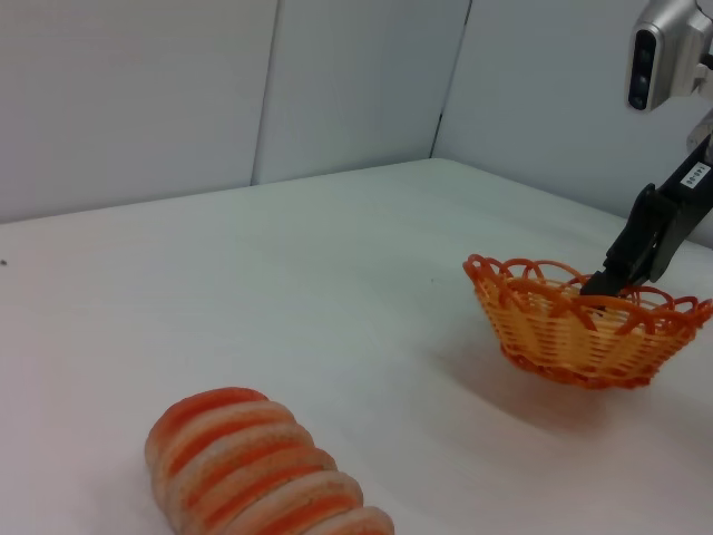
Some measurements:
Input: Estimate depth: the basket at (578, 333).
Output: around 35.3 cm
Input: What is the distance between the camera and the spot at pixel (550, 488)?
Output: around 32.3 cm
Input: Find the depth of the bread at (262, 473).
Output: around 22.9 cm
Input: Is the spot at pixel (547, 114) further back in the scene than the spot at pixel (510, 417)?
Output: yes
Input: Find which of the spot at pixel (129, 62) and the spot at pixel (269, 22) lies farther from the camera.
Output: the spot at pixel (269, 22)
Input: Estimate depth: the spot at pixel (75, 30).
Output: around 44.6 cm
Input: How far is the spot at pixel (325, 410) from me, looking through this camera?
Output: around 34.1 cm
